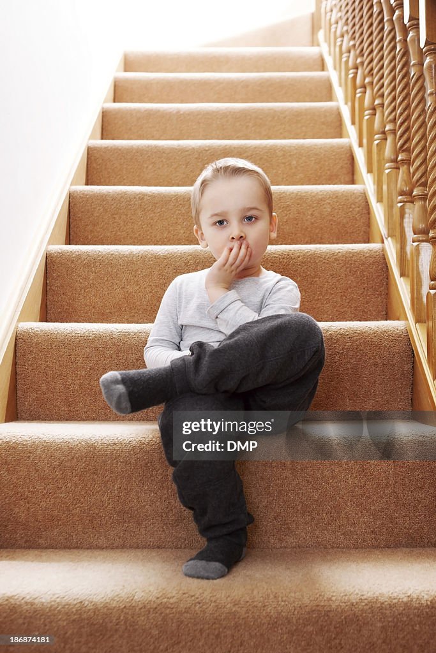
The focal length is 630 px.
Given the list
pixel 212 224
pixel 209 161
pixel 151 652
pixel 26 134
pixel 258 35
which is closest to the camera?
pixel 151 652

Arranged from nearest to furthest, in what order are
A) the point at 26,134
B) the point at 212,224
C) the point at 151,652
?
the point at 151,652
the point at 212,224
the point at 26,134

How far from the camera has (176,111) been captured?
2172mm

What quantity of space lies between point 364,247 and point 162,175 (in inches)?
27.9

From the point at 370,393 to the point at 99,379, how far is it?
52 centimetres

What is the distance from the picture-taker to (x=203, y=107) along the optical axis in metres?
2.16

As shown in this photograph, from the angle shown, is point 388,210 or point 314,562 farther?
point 388,210

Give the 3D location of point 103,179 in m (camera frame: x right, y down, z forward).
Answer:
(-0.35, -0.45, 1.96)

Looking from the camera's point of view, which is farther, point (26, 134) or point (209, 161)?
point (209, 161)

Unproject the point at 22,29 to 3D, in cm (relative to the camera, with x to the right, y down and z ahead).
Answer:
(-45, -68, 146)

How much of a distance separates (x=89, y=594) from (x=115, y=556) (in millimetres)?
130

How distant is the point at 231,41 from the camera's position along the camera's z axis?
3.11 meters

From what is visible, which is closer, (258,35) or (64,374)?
(64,374)

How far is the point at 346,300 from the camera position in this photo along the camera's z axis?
143 centimetres

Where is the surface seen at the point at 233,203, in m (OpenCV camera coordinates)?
(0.03, -0.23, 1.16)

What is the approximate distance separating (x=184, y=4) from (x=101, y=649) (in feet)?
10.4

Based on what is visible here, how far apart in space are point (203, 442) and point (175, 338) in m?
0.30

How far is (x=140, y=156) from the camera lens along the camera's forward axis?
191cm

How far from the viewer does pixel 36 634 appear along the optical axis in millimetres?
809

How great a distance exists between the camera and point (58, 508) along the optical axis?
39.1 inches

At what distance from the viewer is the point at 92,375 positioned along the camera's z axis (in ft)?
4.03

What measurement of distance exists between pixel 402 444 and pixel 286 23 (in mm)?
2595

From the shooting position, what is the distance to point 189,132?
7.08 feet
